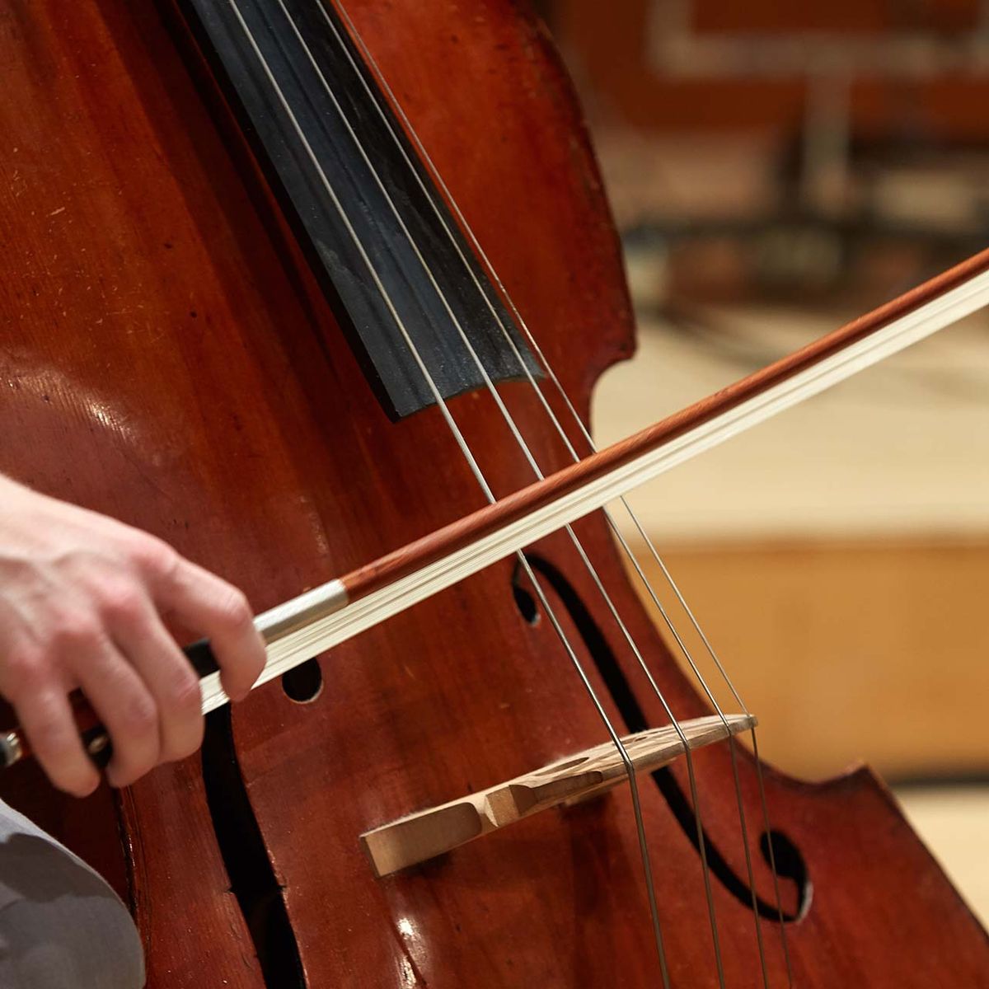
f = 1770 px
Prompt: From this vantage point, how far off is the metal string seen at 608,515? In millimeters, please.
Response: 602 mm.

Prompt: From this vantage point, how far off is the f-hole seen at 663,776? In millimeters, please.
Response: 549 mm.

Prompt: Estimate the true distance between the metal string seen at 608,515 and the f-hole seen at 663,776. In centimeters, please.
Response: 9.8 cm.

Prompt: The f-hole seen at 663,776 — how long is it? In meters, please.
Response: 0.143 m.

